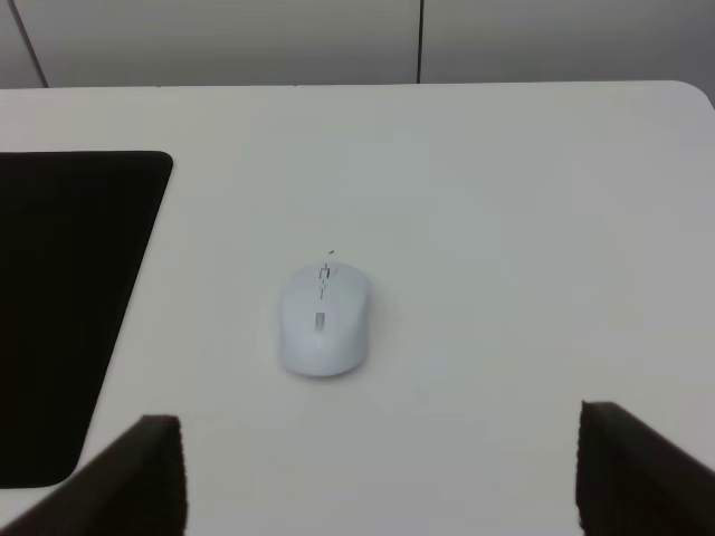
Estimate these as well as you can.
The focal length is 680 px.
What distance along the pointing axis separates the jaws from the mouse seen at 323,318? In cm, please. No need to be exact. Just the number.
28
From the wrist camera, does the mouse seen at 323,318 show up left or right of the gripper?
left
